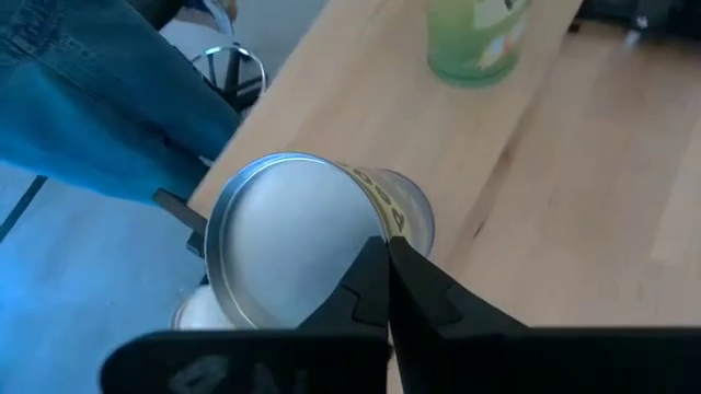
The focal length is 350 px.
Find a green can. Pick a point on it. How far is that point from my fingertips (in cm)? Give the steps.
Where the fingertips would meet: at (383, 254), depth ≈ 10.9 cm
Green can: at (475, 26), depth ≈ 20.7 cm
Ahead = object depth - fingertip depth = 20.7 - 10.9 = 9.8 cm
Right of the fingertips ≈ 6.4 cm
Down from the fingertips ≈ -11.8 cm
Distance = √(ahead² + right² + down²) = √(9.8² + 6.4² + (-11.8)²) = 16.6 cm
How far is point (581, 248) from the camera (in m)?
0.336
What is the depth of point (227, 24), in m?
1.254
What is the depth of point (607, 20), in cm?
39.8
